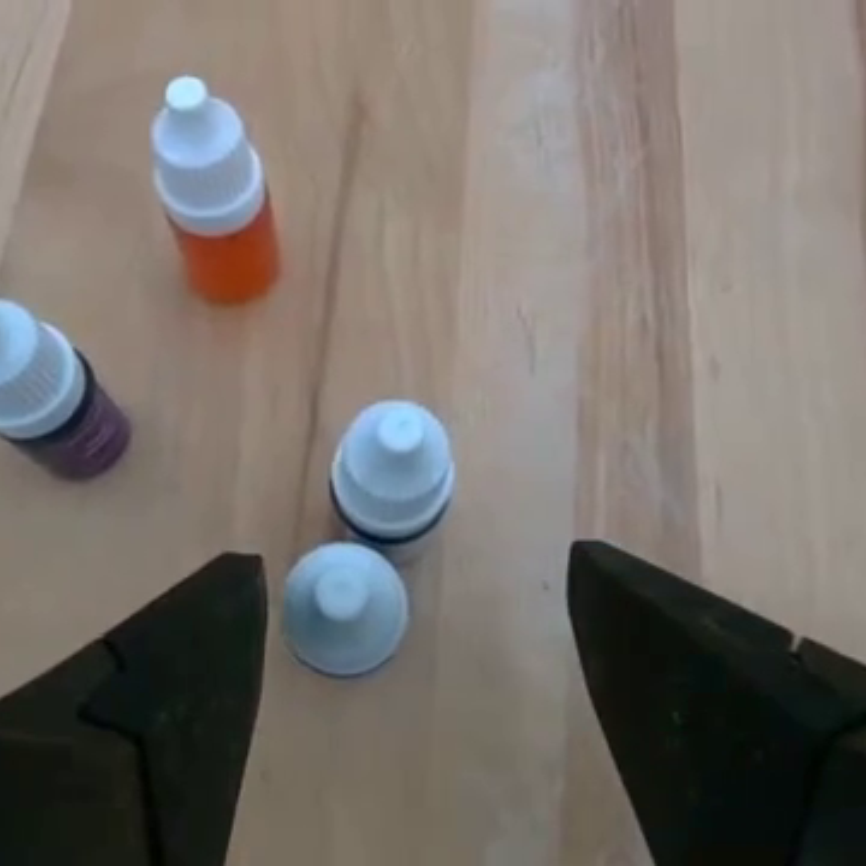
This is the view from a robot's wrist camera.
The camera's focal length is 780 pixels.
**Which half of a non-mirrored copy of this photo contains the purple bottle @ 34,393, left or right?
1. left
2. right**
1

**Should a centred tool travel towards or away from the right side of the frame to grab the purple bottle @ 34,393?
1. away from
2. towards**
1

